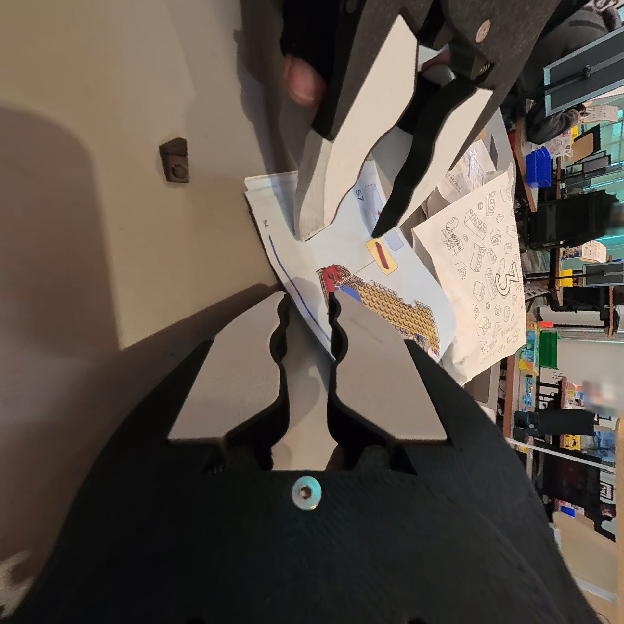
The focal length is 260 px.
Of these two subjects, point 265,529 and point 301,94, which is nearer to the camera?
point 265,529

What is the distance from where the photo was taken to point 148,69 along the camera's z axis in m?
0.104

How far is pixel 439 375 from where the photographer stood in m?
0.080

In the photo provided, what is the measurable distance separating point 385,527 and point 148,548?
4.0 cm

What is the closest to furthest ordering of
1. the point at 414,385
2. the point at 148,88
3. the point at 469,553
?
the point at 469,553
the point at 414,385
the point at 148,88

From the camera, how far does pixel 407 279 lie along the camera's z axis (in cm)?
20.4

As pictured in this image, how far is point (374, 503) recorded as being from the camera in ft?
0.158

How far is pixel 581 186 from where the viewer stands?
338.6 centimetres

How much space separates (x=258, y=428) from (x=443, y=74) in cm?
18.5

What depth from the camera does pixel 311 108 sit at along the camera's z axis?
4.81 inches

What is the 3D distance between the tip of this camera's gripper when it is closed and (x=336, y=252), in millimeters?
44

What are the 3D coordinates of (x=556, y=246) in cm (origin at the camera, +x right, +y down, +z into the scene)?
(295.7, -78.7, 316.1)

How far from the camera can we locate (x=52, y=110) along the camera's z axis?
0.086m

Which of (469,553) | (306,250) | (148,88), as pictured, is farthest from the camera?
(306,250)

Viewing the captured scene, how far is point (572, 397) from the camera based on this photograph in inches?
116.28

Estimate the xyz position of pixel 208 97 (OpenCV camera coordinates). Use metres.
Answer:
(-0.048, -0.099, 0.120)

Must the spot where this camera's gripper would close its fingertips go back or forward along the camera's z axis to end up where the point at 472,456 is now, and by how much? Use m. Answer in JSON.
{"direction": "back", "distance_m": 0.085}

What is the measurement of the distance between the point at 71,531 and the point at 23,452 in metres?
0.057

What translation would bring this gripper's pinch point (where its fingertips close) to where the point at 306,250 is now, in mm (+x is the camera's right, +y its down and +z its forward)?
(-2, -29, 13)

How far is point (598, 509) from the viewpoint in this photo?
2204 mm

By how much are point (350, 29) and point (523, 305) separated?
318 millimetres

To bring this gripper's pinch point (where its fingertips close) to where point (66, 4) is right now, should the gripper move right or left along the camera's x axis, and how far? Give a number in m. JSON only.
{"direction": "left", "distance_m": 0.081}

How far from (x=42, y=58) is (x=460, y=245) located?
276 millimetres

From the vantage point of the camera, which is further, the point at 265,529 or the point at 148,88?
the point at 148,88

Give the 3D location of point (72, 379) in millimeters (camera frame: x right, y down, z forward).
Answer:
(-81, 23, 89)

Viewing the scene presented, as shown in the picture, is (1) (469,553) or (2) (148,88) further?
(2) (148,88)

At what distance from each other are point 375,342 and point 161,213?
100 mm
